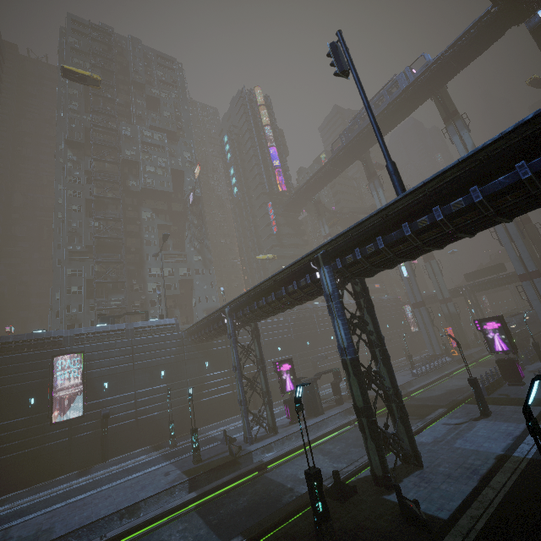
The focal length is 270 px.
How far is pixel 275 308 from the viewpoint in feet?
69.0

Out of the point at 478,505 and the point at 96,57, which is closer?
the point at 478,505

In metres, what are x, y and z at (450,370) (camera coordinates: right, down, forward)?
(25.05, 13.97, 37.72)

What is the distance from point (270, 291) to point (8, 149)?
9705 centimetres

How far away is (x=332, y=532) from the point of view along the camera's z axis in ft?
32.6

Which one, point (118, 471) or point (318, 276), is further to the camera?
point (118, 471)

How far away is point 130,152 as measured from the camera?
177 ft

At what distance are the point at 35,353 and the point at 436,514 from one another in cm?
3502

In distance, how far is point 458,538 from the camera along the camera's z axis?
9102 mm

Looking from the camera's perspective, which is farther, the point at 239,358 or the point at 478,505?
the point at 239,358

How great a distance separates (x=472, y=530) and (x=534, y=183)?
11.7m

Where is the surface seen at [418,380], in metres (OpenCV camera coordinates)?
(19.41, 14.52, 35.59)

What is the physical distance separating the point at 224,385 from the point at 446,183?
35044 mm

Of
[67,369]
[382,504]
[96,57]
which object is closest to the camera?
[382,504]

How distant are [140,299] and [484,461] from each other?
48654 millimetres

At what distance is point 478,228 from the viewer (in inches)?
429

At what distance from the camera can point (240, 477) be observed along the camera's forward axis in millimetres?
18875

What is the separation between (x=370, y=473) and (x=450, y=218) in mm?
12463

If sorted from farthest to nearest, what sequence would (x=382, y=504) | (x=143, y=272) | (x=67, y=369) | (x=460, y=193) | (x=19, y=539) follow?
1. (x=143, y=272)
2. (x=67, y=369)
3. (x=19, y=539)
4. (x=382, y=504)
5. (x=460, y=193)

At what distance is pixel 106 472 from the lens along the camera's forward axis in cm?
2383

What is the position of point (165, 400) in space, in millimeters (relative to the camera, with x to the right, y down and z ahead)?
(-12596, 15530, 32375)

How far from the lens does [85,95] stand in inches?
2344

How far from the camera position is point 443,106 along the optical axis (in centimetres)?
4347
